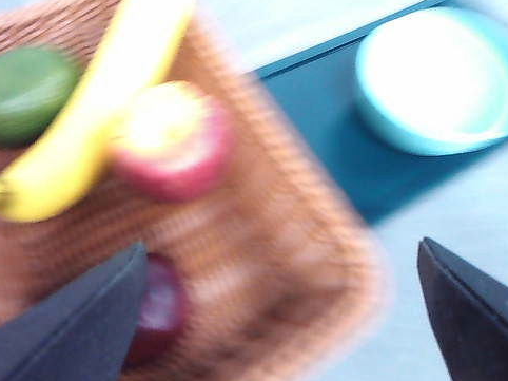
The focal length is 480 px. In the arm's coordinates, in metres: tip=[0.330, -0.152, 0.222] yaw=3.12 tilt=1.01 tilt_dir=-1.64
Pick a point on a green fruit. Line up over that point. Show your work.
Green fruit: at (12, 92)
Where the gripper would land: (263, 372)
Gap right in the image ≈ -0.161 m
Gap up in the image ≈ 0.155 m
Image right, in the arm's axes = (cos(yaw), sin(yaw)) = (cos(3.12), sin(3.12)) = (-1.000, 0.022)
Image up, in the arm's axes = (-sin(yaw), cos(yaw)) = (-0.022, -1.000)
Move = gap right × image right + gap up × image up = -0.161 × (-1.000, 0.022) + 0.155 × (-0.022, -1.000) = (0.158, -0.159) m
Target = tip + move = (0.330, -0.152) + (0.158, -0.159) = (0.488, -0.311) m
Length of the move = √(0.158² + (-0.159)²) = 0.224 m
Lined up before the move (within 0.02 m)? 0.224 ≥ 0.02, so no
